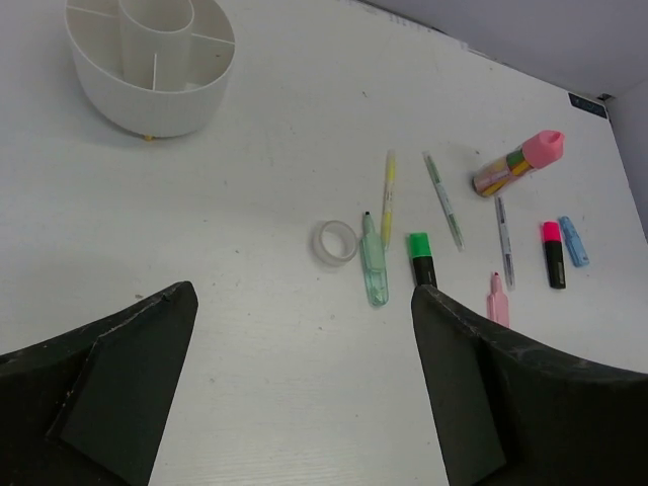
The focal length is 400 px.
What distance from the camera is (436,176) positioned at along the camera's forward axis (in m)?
0.57

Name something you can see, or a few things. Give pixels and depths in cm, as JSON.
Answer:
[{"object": "cup", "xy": [152, 100], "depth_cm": 35.8}, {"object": "tape roll", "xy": [332, 242], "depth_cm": 47.3}]

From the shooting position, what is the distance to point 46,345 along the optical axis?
8.7cm

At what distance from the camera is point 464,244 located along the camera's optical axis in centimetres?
55.2

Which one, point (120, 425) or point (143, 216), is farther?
point (143, 216)

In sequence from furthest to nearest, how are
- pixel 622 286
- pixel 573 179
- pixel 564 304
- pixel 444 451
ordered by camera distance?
pixel 573 179 → pixel 622 286 → pixel 564 304 → pixel 444 451

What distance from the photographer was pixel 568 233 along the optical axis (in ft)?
2.09

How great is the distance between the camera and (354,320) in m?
0.45

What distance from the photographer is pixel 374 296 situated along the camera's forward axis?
46.4 cm

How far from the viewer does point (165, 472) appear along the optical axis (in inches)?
13.35

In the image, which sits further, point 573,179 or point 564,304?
point 573,179

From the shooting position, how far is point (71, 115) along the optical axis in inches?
15.91

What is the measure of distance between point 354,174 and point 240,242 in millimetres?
183

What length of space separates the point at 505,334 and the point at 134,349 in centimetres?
9.3

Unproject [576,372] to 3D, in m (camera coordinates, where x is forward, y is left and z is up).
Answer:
(0.065, -0.043, -0.021)

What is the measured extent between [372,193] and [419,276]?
0.403 feet

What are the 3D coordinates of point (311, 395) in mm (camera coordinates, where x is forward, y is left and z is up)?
(408, 5, -153)

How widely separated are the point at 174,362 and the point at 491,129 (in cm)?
67.2
